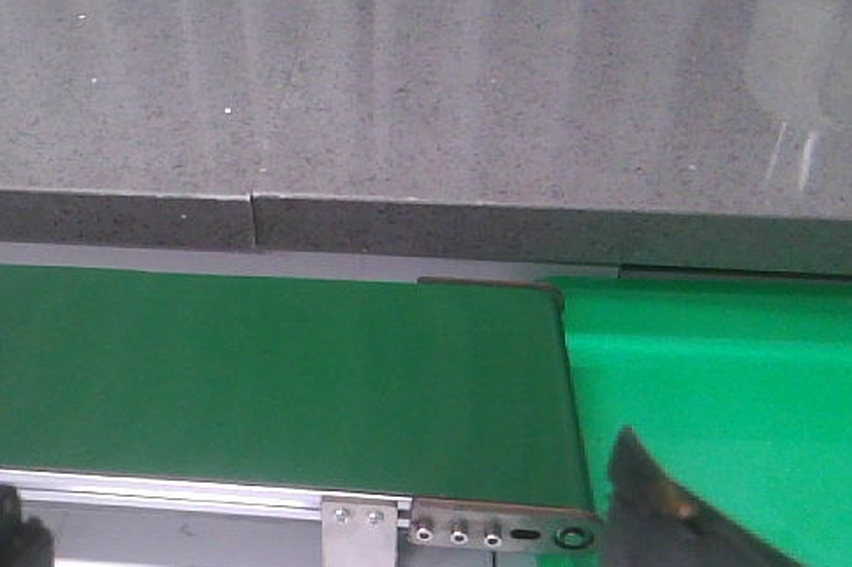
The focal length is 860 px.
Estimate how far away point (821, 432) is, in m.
0.483
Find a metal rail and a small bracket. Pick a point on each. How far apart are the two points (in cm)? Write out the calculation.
Metal rail: pixel (97, 481), depth ≈ 39.1 cm
Small bracket: pixel (359, 544), depth ≈ 39.4 cm
Difference in the image plane ≈ 12.2 cm
Depth difference = 39.4 − 39.1 = 0.3 cm
Straight-line distance = √(difference in the image plane² + depth difference²) = √(12.2² + 0.3²) = 12.2 cm
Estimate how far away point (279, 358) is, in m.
0.443
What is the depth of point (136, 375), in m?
0.437
